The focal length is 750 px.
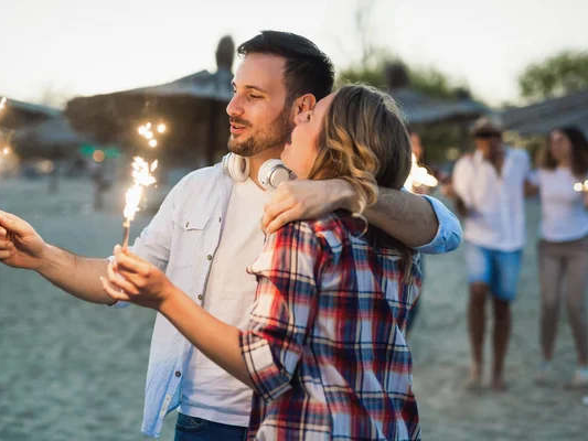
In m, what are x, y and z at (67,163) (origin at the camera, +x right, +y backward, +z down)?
(-21.80, -72.48, -5.48)

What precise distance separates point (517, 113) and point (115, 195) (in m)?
29.3

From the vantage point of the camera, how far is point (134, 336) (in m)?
7.75

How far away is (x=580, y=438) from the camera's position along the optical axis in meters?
5.02

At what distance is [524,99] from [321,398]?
73.6 meters

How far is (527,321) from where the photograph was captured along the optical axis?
29.8 ft

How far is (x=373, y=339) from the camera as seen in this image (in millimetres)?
1793

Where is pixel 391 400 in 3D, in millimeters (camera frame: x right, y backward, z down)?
(232, -1806, 431)

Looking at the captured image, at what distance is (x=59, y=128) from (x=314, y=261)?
20942mm

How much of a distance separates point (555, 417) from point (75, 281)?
14.1ft

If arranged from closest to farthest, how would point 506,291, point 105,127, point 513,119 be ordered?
point 105,127
point 506,291
point 513,119

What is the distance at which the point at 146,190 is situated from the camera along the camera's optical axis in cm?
210

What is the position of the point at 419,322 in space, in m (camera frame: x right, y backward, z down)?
(1.47, -8.83, 1.19)

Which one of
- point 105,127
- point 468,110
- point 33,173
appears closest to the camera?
point 105,127

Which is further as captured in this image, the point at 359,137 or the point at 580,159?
the point at 580,159

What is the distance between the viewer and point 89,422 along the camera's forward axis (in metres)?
5.08

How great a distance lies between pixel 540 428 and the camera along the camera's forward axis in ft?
17.1

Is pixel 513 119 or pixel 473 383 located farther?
pixel 513 119

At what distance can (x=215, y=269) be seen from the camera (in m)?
2.33

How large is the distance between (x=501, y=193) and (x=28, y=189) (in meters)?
39.8

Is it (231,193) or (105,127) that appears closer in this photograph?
(231,193)

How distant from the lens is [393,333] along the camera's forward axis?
1.83m

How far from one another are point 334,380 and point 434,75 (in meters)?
55.0
